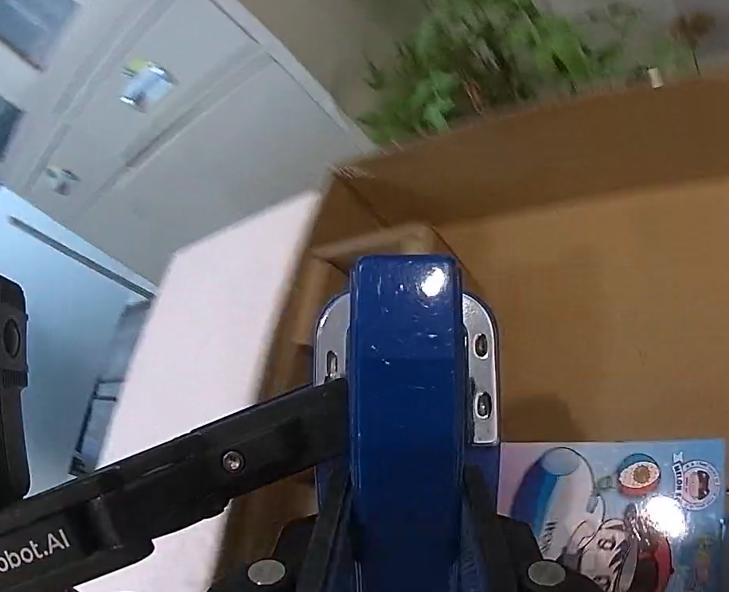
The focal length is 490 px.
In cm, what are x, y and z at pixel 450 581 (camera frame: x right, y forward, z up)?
(2.0, 10.2, -6.8)

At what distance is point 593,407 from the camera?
0.254m

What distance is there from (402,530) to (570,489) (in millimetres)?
110

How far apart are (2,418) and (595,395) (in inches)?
11.13

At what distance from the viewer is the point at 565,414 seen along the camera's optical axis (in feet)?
0.863

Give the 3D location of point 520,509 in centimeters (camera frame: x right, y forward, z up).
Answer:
(6.6, 18.7, -9.1)

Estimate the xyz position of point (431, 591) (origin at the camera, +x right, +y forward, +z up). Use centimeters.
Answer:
(1.5, 10.2, -7.1)

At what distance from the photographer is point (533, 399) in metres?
0.280

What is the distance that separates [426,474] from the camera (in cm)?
10.7

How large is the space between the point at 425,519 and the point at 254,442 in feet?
0.171

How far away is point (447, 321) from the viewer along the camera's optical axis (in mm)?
116

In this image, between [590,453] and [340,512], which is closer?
[340,512]

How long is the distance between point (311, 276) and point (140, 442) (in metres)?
0.397

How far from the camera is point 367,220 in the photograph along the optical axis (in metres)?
0.369

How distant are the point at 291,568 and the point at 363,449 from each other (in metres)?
0.036

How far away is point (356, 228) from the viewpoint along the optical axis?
35.9 centimetres

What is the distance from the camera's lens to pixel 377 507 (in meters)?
0.107

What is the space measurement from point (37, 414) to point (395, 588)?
1.593 metres

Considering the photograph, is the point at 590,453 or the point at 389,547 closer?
the point at 389,547

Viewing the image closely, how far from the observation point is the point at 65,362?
135.5 cm
